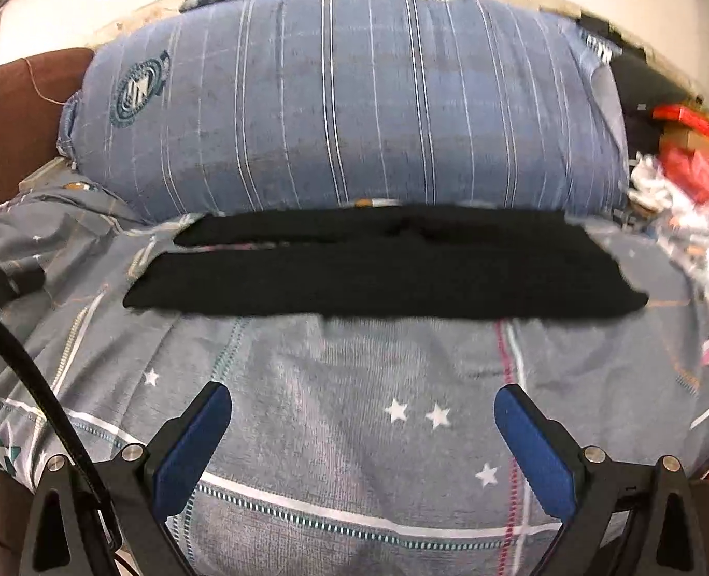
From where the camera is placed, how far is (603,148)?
1.545 feet

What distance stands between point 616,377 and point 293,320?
0.295 meters

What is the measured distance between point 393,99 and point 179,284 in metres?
0.433

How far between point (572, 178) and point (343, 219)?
0.479 meters

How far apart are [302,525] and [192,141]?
0.586 meters

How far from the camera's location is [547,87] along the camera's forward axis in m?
0.444

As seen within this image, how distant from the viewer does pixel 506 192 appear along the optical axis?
1.701 ft

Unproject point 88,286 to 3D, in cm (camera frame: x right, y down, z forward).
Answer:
(-40.2, -0.4, 35.7)

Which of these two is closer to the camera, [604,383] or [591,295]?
[604,383]

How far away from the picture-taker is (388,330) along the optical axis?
264 mm

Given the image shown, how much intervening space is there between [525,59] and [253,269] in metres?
0.617

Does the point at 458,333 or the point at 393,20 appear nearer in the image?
the point at 458,333

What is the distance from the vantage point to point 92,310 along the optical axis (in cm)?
28.7

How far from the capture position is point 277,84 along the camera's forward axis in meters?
0.456

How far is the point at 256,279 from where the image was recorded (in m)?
0.312

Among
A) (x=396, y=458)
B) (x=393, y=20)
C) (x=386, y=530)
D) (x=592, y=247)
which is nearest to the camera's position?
(x=386, y=530)

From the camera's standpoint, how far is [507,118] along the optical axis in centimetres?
46.9

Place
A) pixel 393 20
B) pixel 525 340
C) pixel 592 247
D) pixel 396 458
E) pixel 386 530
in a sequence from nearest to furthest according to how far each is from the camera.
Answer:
pixel 386 530, pixel 396 458, pixel 525 340, pixel 592 247, pixel 393 20

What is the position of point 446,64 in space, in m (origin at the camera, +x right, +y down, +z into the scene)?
(0.159, -0.397, 0.444)

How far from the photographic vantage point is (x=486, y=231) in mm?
350

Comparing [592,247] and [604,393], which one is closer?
[604,393]

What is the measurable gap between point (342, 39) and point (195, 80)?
0.277 metres

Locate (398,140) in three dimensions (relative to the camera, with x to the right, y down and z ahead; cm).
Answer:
(7.3, -24.8, 49.0)
